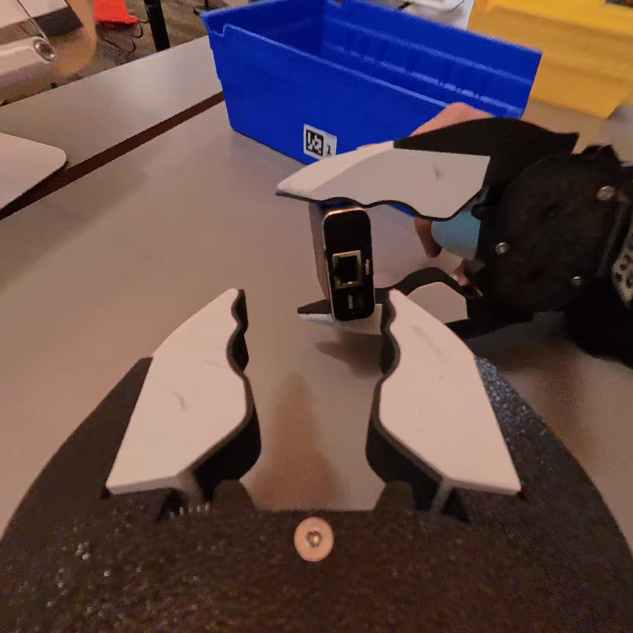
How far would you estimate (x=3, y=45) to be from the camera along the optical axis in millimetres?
214

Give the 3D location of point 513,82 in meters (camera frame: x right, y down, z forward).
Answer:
(0.219, -0.259, 0.360)

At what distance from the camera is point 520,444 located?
0.067 metres

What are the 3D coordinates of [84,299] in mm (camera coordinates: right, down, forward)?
(-170, -12, 234)

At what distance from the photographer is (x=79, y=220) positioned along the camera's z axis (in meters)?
0.280

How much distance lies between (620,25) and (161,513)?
932 millimetres

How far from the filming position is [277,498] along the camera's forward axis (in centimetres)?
17.1

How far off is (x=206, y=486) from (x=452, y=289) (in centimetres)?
14.5

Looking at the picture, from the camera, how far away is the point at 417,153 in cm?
13.5

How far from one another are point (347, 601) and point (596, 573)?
0.039 m

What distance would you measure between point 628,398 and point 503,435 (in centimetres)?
24.1

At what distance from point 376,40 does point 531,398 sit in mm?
450

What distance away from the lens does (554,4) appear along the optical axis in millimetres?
581

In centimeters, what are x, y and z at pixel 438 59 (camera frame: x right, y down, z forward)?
(14.4, -30.2, 38.2)

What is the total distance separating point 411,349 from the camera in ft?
0.305

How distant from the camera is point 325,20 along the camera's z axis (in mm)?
428

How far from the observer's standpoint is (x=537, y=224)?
0.465 feet
